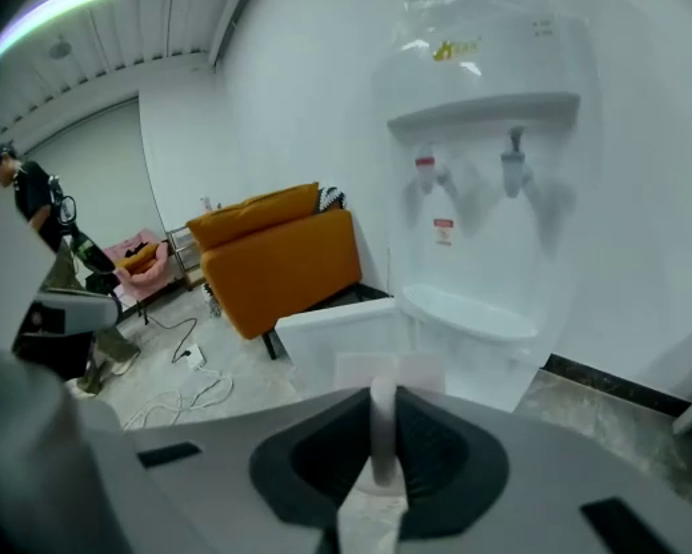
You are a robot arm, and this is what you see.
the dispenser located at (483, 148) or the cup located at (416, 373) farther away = dispenser
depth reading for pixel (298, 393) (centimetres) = 70.3
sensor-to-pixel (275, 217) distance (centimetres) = 80.0
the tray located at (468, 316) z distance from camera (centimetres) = 26.2
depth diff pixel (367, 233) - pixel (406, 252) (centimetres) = 59.9
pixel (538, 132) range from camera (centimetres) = 12.1
